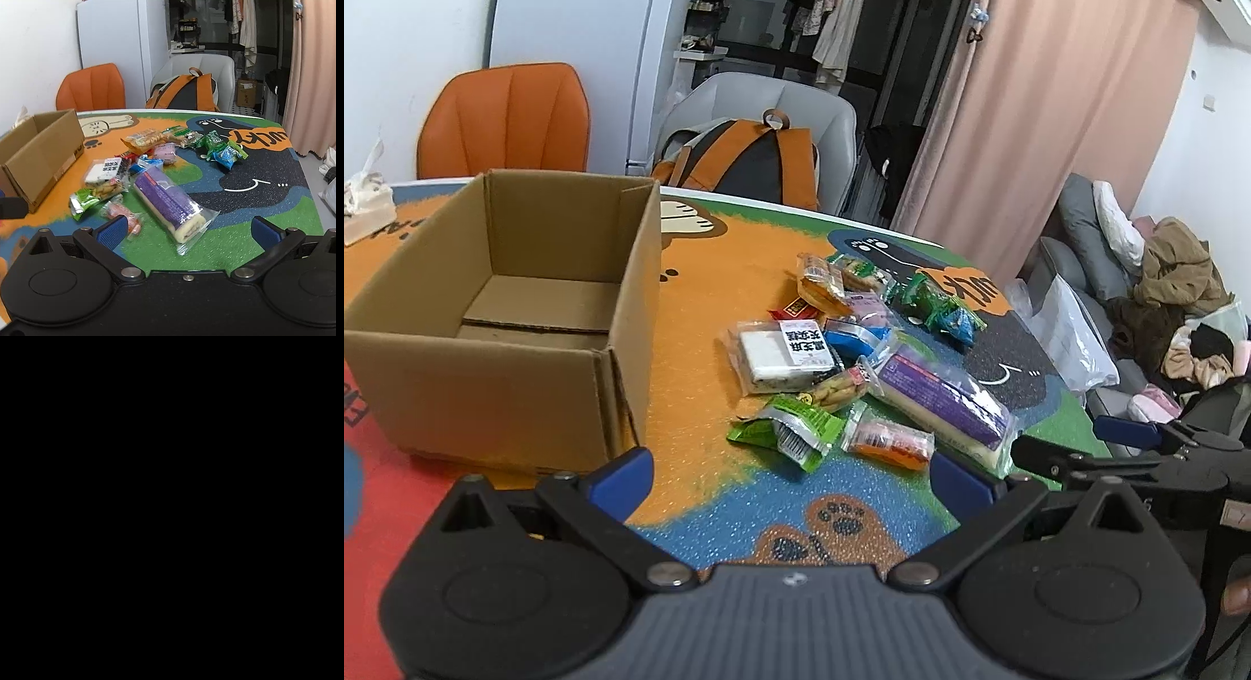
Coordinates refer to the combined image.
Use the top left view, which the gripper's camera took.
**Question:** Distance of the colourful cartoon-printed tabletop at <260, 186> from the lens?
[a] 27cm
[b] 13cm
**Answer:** a

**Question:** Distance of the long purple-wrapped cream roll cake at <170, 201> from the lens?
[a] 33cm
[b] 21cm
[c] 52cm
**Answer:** b

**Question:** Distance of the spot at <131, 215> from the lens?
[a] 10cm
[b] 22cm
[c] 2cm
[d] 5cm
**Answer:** b

